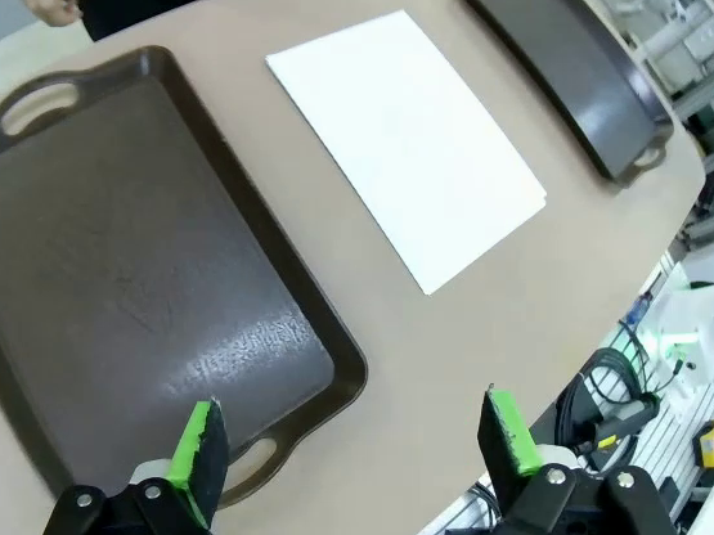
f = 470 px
Input: Could you estimate how far the point at column 616, row 130 is from the camera?
Output: 62.8 cm.
Input: Give me the range from the camera to the point at column 108, row 376.
Output: 33.4 cm.
Input: Do you think the point at column 338, row 3 or the point at column 148, row 212 is closer to the camera?
Output: The point at column 148, row 212.
Input: What distance separates the point at column 537, row 167 from the camera?
Output: 54.9 cm.
